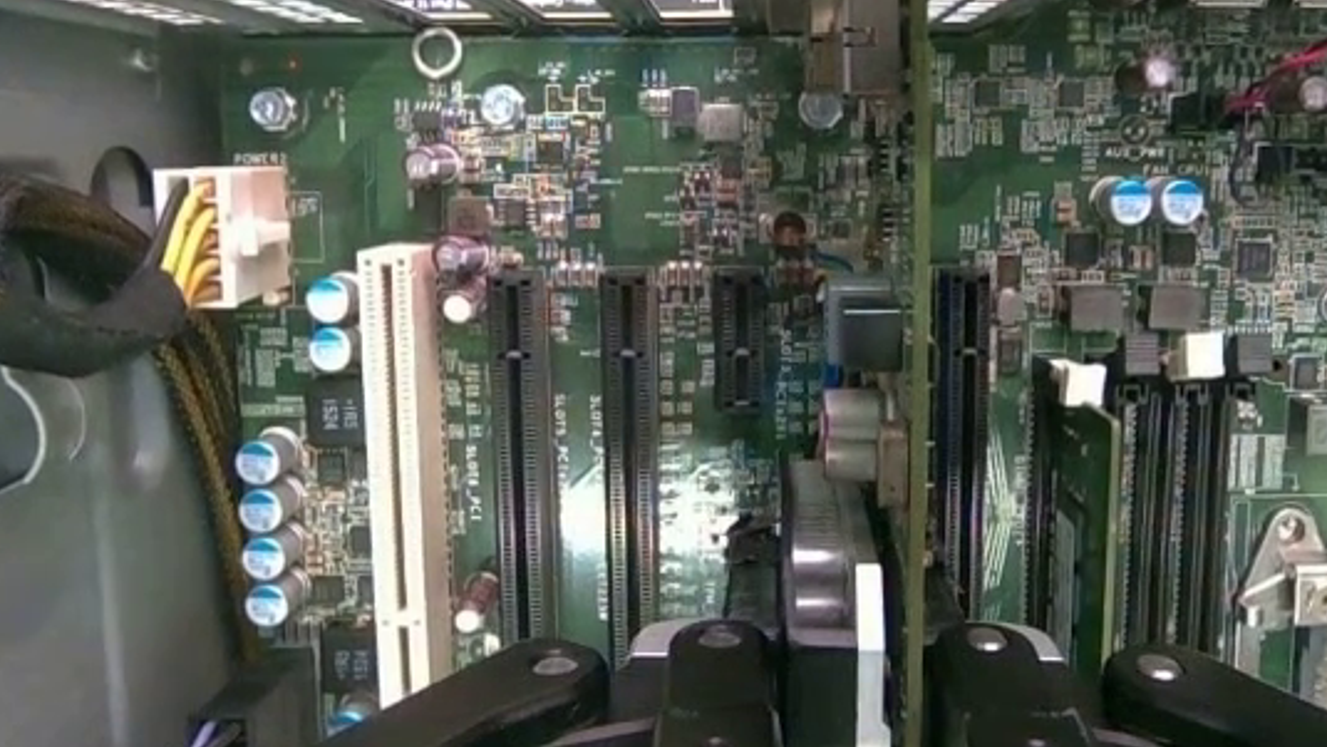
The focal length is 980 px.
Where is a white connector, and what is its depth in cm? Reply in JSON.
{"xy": [408, 450], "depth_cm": 17.3}
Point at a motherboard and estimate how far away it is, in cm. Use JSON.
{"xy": [1251, 380], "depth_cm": 17.4}
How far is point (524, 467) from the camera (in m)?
0.184
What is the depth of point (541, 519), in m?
0.185
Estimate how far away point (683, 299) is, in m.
0.183
